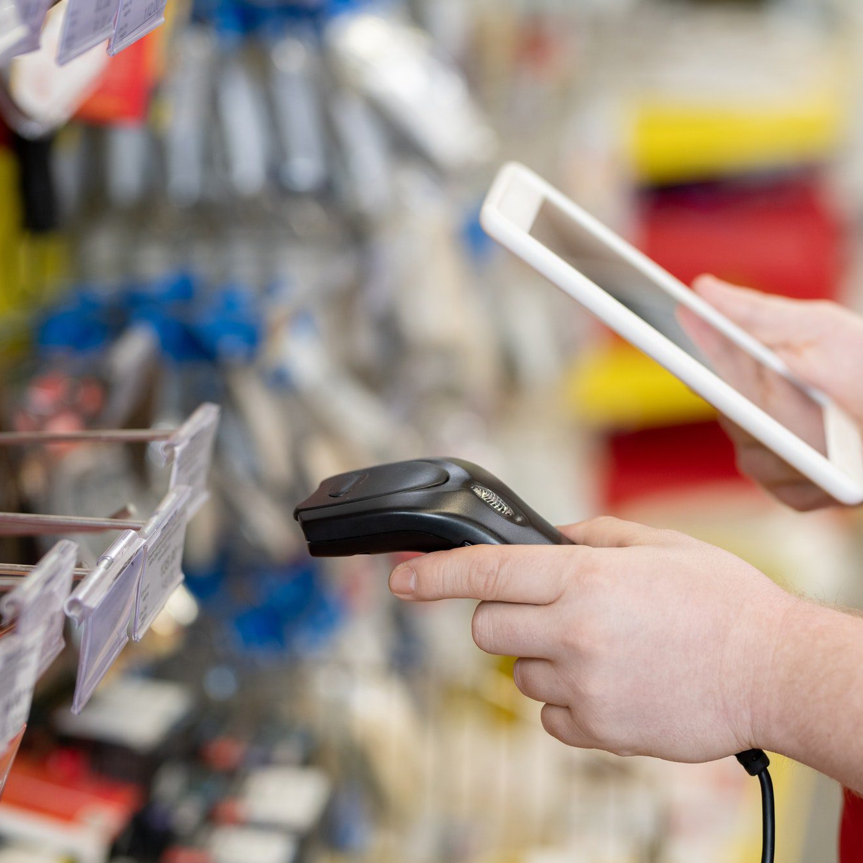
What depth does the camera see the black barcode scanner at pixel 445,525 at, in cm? Approximately 60.9 centimetres
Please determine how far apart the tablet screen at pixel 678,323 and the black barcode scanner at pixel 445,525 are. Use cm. Approximately 19.7 centimetres
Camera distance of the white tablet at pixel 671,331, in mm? Approximately 743 millimetres
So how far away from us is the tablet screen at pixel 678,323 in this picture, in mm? Approximately 767 millimetres
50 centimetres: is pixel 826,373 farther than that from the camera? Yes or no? Yes
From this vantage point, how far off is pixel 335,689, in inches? Approximately 40.2 inches
